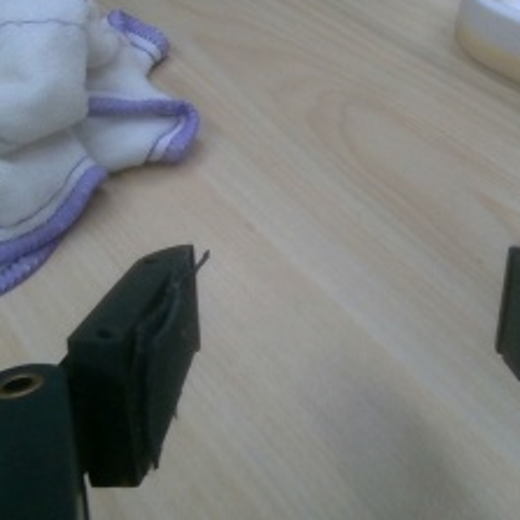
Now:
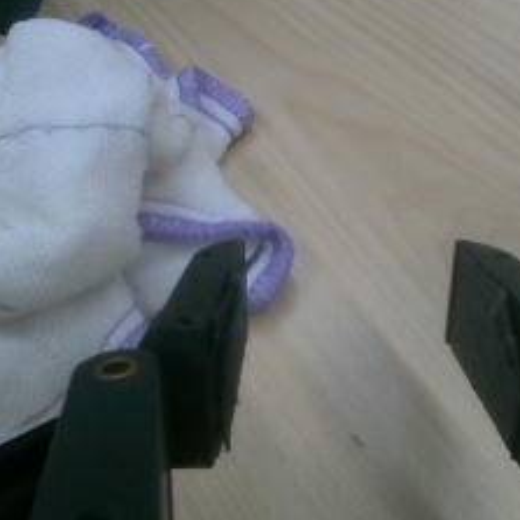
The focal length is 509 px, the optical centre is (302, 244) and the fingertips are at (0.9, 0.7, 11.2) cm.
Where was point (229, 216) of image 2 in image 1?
[152, 97]
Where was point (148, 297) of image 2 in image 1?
[97, 153]
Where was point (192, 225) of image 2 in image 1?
[125, 102]
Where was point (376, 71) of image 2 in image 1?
[261, 12]
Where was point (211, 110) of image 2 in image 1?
[136, 41]
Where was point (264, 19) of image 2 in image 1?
out of view
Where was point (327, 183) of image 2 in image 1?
[226, 84]
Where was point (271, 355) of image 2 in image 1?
[190, 189]
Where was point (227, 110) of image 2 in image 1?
[148, 41]
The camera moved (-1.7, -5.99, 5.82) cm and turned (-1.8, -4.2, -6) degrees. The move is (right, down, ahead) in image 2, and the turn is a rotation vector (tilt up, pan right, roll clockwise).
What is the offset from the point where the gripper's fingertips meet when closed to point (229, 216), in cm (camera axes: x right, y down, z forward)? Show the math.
In image 1: (152, 97)
Lens distortion: small
Without the rotation = (152, 97) rotated by (1.8, 4.2, 6) degrees = (207, 69)
Disparity in y = 69 - 216 = -147 px
Pixels from centre = 69 - 244 = -175 px
Depth = (focal length * move down - pixels from centre * move ahead) / disparity = (509 * (-5.99) - (-175) * 5.82) / (-147) = (-3048.91 - (-1018.5)) / (-147) = -2030.41 / (-147) = 13.8 cm
Right of the camera = (x - centre x) * depth / focal length = (229 - 302) * 13.8 / 509 = -2.0 cm
Down from the camera = (y - centre y) * depth / focal length = (216 - 244) * 13.8 / 509 = -0.8 cm
From the fingertips = (right, down, depth) - fingertips = (-2.0, -0.8, 13.8) - (0.9, 0.7, 11.2) = (-2.9, -1.5, 2.6) cm
Between the fingers? no
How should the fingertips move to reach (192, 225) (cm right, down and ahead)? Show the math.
In image 1: (125, 102)
Lens distortion: small
Without the rotation = (125, 102) rotated by (1.8, 4.2, 6) degrees = (181, 72)
Disparity in y = 72 - 225 = -153 px
Pixels from centre = 72 - 244 = -172 px
Depth = (focal length * move down - pixels from centre * move ahead) / disparity = (509 * (-5.99) - (-172) * 5.82) / (-153) = (-3048.91 - (-1001.04)) / (-153) = -2047.87 / (-153) = 13.4 cm
Right of the camera = (x - centre x) * depth / focal length = (192 - 302) * 13.4 / 509 = -2.9 cm
Down from the camera = (y - centre y) * depth / focal length = (225 - 244) * 13.4 / 509 = -0.5 cm
From the fingertips = (right, down, depth) - fingertips = (-2.9, -0.5, 13.4) - (0.9, 0.7, 11.2) = (-3.8, -1.2, 2.2) cm
Between the fingers? no
